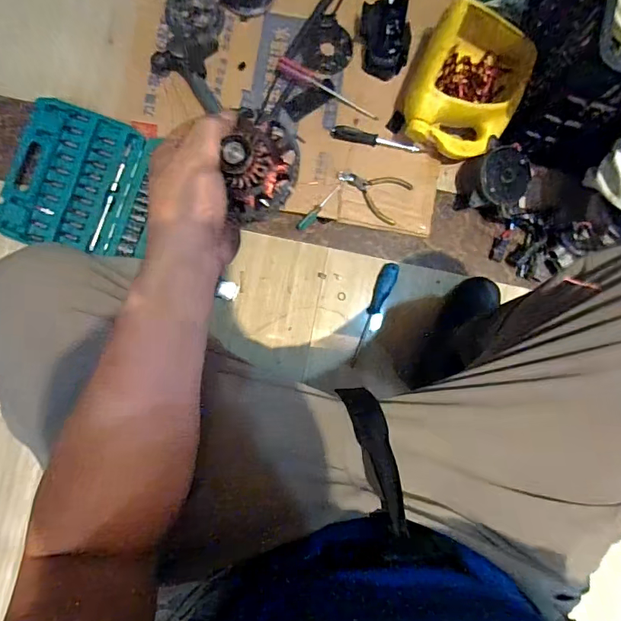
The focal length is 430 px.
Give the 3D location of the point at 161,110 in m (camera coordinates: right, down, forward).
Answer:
(-0.275, -0.368, 0.808)

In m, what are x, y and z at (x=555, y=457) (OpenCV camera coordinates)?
(0.217, 0.130, 0.376)

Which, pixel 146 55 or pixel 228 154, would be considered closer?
pixel 228 154

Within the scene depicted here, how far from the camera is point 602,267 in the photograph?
0.38 m

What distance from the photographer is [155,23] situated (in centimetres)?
80.1

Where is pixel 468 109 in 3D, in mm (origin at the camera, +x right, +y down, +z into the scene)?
(264, -334, 719)

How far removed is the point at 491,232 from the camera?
2.676 ft

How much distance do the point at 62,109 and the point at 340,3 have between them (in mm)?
533

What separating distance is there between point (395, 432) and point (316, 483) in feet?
0.29

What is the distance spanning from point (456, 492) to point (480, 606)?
0.334 ft

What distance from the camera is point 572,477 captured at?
0.37 metres

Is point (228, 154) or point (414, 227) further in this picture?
point (414, 227)

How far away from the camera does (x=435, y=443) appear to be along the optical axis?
0.41 meters

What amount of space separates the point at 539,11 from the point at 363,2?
0.31m

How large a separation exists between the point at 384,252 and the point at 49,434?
612 millimetres

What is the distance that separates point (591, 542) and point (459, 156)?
2.034ft

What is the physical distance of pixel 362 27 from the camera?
0.79m

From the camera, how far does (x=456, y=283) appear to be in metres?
0.79

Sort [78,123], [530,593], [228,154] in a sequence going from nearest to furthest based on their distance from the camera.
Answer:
[228,154]
[530,593]
[78,123]

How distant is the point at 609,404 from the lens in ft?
1.15

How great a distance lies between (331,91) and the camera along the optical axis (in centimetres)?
79.0

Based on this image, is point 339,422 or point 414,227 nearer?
point 339,422

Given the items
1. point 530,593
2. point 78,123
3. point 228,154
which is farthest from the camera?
point 78,123
